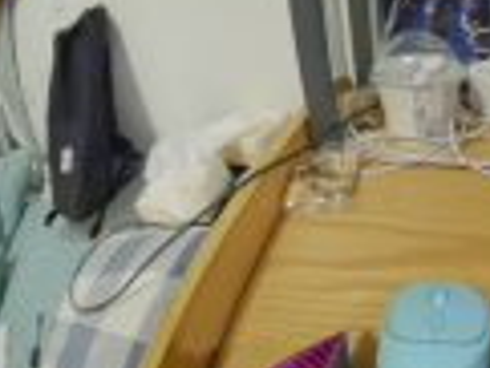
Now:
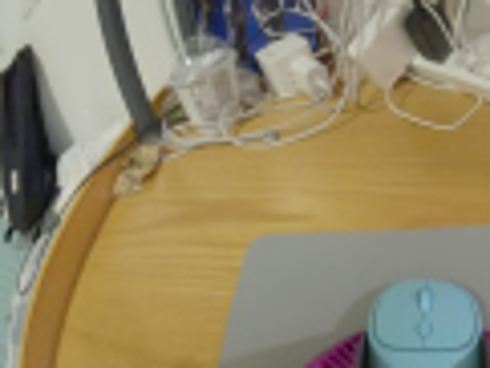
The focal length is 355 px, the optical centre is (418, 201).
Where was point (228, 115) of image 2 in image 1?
[455, 132]
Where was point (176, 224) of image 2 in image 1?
[428, 261]
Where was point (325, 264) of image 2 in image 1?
out of view
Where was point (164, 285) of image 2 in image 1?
hidden
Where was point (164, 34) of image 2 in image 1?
hidden
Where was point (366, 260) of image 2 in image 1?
out of view
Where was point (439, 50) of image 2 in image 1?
out of view
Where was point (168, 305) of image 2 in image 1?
out of view
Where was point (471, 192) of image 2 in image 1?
out of view
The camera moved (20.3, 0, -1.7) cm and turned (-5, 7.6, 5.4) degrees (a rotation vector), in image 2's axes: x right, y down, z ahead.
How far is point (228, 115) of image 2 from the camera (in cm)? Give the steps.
Same point in image 1: (455, 132)
Lens distortion: too large to triangulate
Depth by eye ≈ 37.1 cm
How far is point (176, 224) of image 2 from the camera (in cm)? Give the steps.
Same point in image 1: (428, 261)
Lens distortion: too large to triangulate
Depth by eye ≈ 27.4 cm
